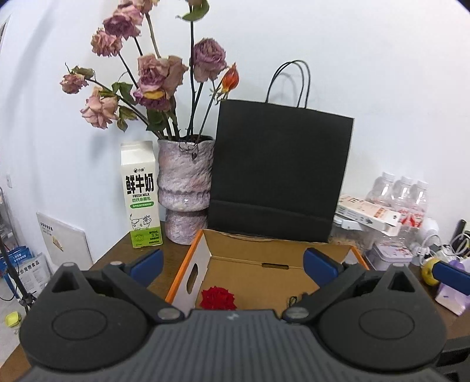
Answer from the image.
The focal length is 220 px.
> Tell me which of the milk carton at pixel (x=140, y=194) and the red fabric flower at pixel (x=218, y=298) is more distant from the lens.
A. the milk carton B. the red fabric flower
A
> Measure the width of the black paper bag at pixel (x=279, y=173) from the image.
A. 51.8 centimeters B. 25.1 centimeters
B
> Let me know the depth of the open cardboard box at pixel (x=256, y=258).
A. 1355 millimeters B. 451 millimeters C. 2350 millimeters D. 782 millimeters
B
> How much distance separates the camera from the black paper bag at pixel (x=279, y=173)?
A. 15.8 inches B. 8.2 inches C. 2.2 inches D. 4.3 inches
A
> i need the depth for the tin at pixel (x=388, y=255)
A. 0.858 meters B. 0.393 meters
B
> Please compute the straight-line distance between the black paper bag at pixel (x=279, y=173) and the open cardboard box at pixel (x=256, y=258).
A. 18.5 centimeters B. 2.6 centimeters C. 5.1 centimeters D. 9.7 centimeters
A
